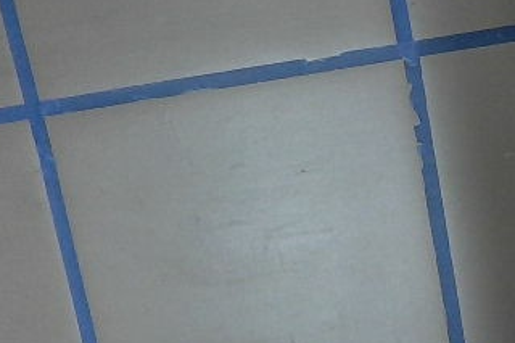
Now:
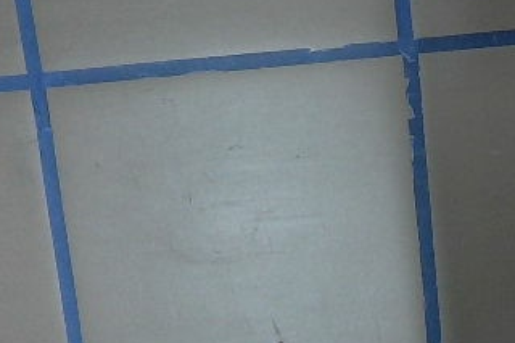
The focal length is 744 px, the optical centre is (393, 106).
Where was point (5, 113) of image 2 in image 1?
[7, 144]
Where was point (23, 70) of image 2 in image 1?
[20, 100]
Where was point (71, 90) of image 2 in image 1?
[69, 118]
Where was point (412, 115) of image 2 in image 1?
[418, 121]
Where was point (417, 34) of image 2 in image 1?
[417, 36]
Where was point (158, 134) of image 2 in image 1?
[159, 157]
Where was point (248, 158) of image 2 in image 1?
[252, 176]
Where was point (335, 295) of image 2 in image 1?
[352, 311]
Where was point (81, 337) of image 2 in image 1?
out of view
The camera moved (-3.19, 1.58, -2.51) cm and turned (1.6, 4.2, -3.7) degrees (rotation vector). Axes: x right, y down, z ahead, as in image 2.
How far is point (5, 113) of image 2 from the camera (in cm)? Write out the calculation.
In image 1: (7, 144)
Lens distortion: small
With the camera's turn undone = (7, 144) rotated by (-1.6, -4.2, 3.7) degrees = (-68, 139)
Parallax in x = -68 − 5 = -73 px
Pixels from centre = -68 − 393 = -461 px
Depth = (focal length × move right − pixels from centre × move ahead) / parallax = (744 × (-3.19) − (-461) × (-2.51)) / (-73) = (-2373.36 − 1157.11) / (-73) = -3530.47 / (-73) = 48.4 cm
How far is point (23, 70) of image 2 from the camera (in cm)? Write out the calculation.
In image 1: (20, 100)
Lens distortion: small
With the camera's turn undone = (20, 100) rotated by (-1.6, -4.2, 3.7) degrees = (-50, 94)
Parallax in x = -50 − 23 = -73 px
Pixels from centre = -50 − 393 = -443 px
Depth = (focal length × move right − pixels from centre × move ahead) / parallax = (744 × (-3.19) − (-443) × (-2.51)) / (-73) = (-2373.36 − 1111.93) / (-73) = -3485.29 / (-73) = 47.7 cm
